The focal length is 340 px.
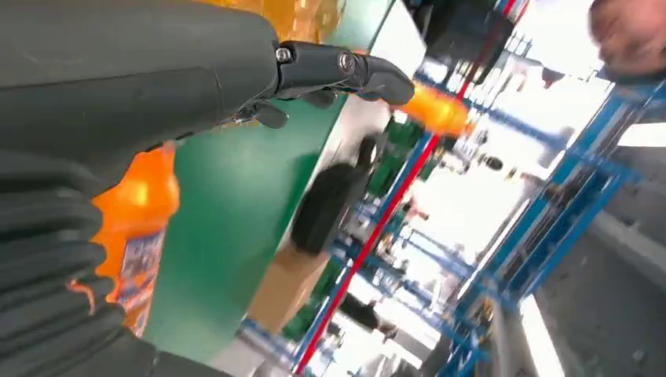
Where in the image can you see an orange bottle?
(137, 221)

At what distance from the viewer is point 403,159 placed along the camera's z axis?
2310 mm

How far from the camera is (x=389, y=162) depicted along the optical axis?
233.5cm

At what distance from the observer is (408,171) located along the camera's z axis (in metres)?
2.27

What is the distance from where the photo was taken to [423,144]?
7.147 ft
